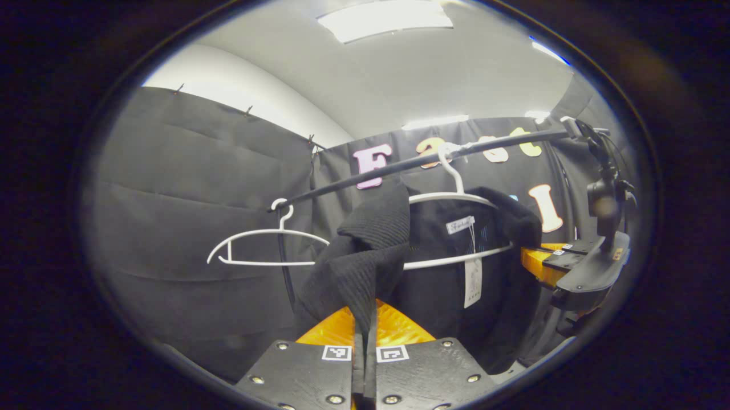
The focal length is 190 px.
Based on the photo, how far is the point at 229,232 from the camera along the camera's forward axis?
2.375ft

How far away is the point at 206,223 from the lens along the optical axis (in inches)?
24.21

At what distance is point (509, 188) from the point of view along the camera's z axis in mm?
736

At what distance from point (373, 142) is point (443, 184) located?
2.134ft

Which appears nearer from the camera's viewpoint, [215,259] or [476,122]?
[215,259]

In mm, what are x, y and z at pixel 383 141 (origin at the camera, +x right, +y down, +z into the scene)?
(150, -563, 1251)

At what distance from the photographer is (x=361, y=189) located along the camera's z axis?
4.008 ft

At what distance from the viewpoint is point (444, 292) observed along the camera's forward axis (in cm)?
20.5

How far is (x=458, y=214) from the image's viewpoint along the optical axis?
0.242 metres

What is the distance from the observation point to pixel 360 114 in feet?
7.257

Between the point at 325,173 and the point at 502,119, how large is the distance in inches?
56.31

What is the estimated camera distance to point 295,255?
3.487 feet

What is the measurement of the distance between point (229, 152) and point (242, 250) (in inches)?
24.90

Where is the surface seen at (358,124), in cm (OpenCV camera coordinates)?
(-6.8, -139.4, 241.0)

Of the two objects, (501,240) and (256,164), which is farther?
(256,164)

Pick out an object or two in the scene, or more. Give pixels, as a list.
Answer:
- pale ceiling [399, 74]

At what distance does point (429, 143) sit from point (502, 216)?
1.051m

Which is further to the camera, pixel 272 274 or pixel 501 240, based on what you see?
pixel 272 274
